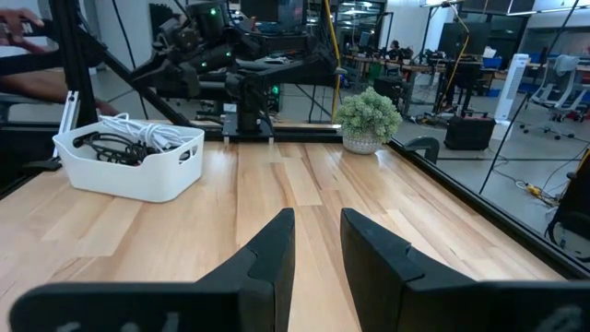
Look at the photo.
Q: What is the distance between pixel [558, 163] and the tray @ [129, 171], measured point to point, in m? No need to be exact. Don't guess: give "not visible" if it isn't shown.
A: 4.56
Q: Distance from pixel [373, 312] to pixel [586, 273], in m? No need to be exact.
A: 0.45
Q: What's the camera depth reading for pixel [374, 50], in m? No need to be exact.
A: 4.35
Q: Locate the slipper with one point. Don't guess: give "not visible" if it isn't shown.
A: not visible
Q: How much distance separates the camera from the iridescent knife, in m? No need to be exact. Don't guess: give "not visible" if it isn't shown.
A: not visible
